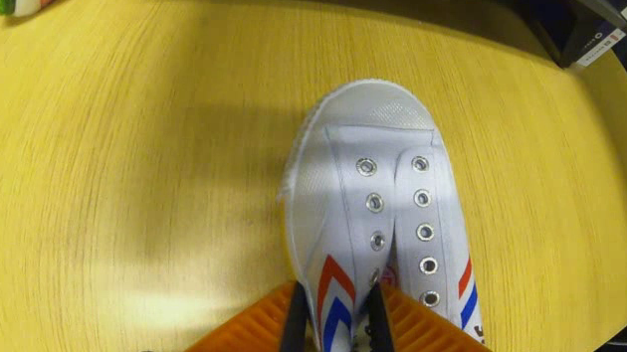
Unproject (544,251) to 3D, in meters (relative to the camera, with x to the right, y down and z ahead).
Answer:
(0.174, 0.069, 0.189)

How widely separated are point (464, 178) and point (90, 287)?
0.243 meters

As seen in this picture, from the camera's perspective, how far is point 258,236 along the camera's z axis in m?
0.162

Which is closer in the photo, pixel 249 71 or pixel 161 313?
pixel 161 313

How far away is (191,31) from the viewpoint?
0.200 m

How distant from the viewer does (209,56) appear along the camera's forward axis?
194 mm

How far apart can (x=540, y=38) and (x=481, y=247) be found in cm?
34.6

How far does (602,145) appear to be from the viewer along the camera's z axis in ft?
0.836

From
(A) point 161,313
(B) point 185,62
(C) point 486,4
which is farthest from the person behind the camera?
(C) point 486,4

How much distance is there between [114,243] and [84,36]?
0.605 ft

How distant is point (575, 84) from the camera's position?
0.936 ft

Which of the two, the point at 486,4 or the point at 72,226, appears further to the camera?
the point at 486,4

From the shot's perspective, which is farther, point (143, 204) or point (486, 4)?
point (486, 4)

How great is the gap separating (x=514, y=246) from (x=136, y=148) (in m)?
0.253

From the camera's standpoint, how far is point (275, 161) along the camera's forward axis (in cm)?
17.8

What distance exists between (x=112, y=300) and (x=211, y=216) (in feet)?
0.263

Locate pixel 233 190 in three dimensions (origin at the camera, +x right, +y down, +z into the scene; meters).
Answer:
(-0.043, 0.009, 0.167)

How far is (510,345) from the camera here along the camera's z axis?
15.9 cm

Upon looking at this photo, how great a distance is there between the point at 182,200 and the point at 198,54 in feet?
0.373

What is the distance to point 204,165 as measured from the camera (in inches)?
6.63

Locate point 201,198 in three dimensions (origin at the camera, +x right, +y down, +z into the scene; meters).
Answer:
(-0.060, 0.014, 0.162)

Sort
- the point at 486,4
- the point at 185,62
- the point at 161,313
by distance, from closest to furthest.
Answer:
the point at 161,313, the point at 185,62, the point at 486,4

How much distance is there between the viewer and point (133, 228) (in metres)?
0.149
